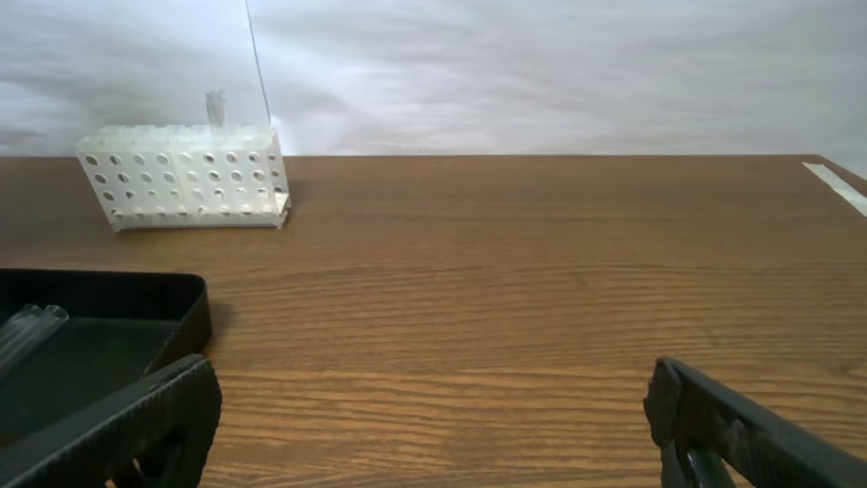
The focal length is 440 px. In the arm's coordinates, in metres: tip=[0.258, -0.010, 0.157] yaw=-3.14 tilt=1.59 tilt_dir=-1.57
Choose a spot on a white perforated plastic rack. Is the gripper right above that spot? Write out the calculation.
White perforated plastic rack: pixel (176, 175)
Spot straight below the gripper: below the picture
Gap right in the picture ≈ -0.274 m
Gap up in the picture ≈ 0.320 m
Picture right, in the arm's axes = (cos(yaw), sin(yaw)) = (cos(-3.14), sin(-3.14)) = (-1.000, -0.002)
Picture up, in the arm's axes = (-sin(yaw), cos(yaw)) = (0.002, -1.000)
Move = gap right × picture right + gap up × picture up = -0.274 × (-1.000, -0.002) + 0.320 × (0.002, -1.000) = (0.275, -0.319) m
Goal = tip + move = (0.258, -0.010) + (0.275, -0.319) = (0.533, -0.329) m
Length of the move = √(0.275² + (-0.319)²) = 0.421 m
Lined up (within 0.02 m)? 0.421 ≥ 0.02, so no
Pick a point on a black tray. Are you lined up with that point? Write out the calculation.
Black tray: pixel (137, 326)
Spot straight below the gripper: below the picture
Gap right in the picture ≈ -0.243 m
Gap up in the picture ≈ 0.172 m
Picture right, in the arm's axes = (cos(yaw), sin(yaw)) = (cos(-3.14), sin(-3.14)) = (-1.000, -0.002)
Picture up, in the arm's axes = (-sin(yaw), cos(yaw)) = (0.002, -1.000)
Move = gap right × picture right + gap up × picture up = -0.243 × (-1.000, -0.002) + 0.172 × (0.002, -1.000) = (0.243, -0.172) m
Goal = tip + move = (0.258, -0.010) + (0.243, -0.172) = (0.501, -0.182) m
Length of the move = √(0.243² + (-0.172)²) = 0.298 m
Lined up (within 0.02 m)? 0.298 ≥ 0.02, so no
